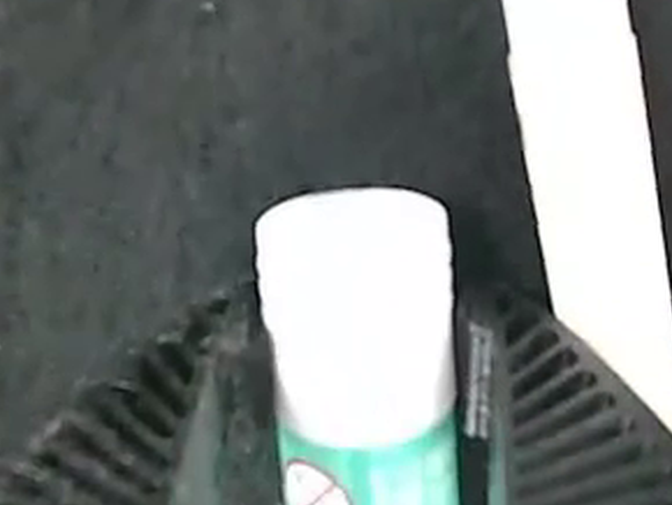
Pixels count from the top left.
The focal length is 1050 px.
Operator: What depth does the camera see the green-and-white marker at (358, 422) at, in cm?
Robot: 11.9cm.
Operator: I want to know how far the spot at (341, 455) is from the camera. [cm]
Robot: 12.1cm.
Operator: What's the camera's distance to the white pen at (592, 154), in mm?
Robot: 123mm.
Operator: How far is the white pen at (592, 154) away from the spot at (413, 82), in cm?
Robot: 2.3cm.
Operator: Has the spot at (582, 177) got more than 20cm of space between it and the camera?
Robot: No.
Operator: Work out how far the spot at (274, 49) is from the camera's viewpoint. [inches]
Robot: 4.8in.
